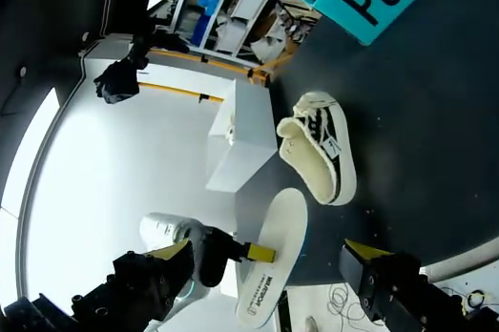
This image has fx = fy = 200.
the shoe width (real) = 5.3in.
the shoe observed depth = 12.8in.
